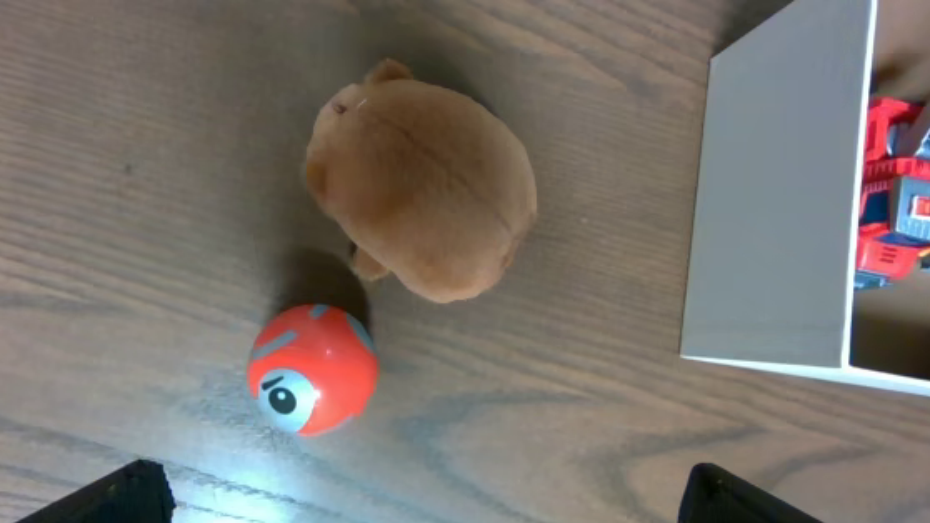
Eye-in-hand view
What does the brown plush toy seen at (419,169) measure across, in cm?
10.1 centimeters, roughly.
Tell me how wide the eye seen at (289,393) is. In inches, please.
Best guess: 1.0 inches.
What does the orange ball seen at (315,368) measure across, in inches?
About 2.1 inches, judging by the image.
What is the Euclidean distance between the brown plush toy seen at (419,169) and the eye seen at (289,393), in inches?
Best guess: 4.2 inches.
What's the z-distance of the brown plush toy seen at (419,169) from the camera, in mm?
Looks like 215 millimeters.
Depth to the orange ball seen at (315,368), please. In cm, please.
The depth is 22.3 centimeters.
